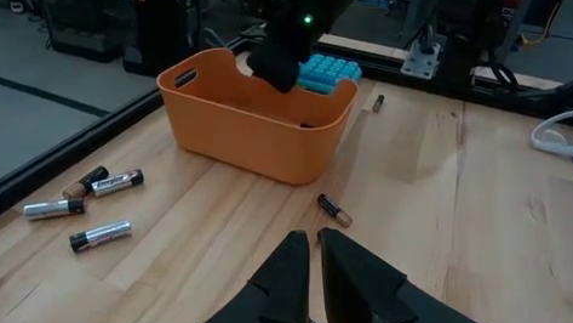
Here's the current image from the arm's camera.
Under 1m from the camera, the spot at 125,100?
no
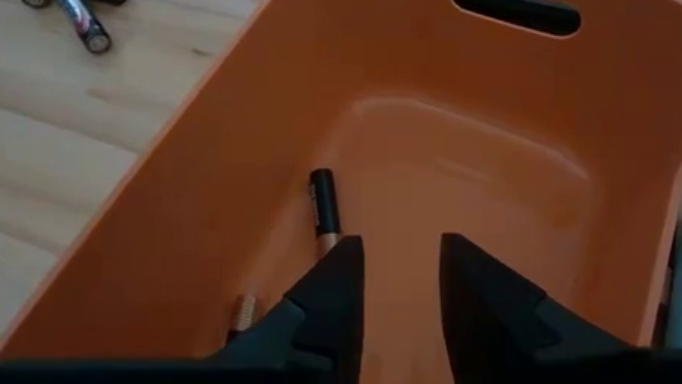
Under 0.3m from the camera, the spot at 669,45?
yes
